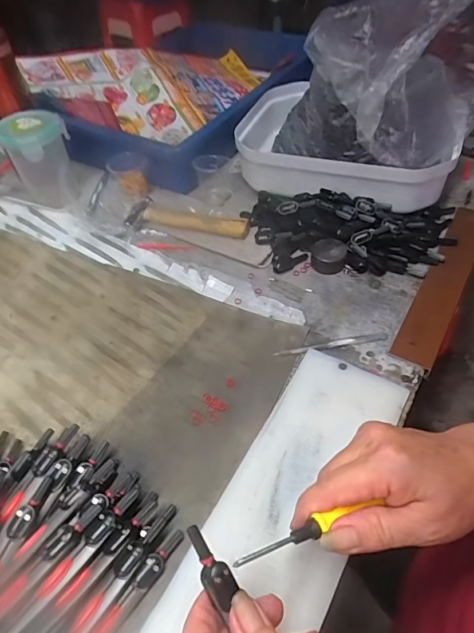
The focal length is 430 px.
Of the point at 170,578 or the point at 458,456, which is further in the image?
the point at 170,578

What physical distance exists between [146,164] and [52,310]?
0.249 m

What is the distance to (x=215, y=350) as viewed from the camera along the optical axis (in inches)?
16.15

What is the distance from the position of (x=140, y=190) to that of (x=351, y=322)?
33.6cm

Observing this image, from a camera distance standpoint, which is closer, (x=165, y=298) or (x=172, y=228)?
(x=165, y=298)

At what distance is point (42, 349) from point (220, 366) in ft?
0.612

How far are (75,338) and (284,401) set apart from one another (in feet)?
0.744

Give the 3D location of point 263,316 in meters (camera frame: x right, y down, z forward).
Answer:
(0.027, 0.001, 0.435)

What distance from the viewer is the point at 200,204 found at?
23.35 inches

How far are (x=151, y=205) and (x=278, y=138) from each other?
202mm

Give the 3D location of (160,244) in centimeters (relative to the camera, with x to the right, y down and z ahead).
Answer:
(-9.5, -8.9, 52.9)

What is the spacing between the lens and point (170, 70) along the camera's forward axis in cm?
77.1

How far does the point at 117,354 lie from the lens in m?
0.421

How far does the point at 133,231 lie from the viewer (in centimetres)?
53.2

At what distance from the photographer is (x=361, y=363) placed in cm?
39.2

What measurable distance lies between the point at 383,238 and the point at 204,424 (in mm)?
288

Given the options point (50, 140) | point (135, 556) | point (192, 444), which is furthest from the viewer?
point (50, 140)

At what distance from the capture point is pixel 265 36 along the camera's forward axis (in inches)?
35.66

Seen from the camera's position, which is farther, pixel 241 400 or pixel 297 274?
pixel 297 274

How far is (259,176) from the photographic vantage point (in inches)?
21.61

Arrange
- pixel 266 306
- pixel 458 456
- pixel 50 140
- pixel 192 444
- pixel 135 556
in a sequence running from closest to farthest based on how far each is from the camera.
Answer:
pixel 458 456
pixel 135 556
pixel 192 444
pixel 266 306
pixel 50 140

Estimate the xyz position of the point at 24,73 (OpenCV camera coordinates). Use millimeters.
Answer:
(-338, -385, 687)

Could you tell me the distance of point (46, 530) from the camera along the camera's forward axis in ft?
0.892
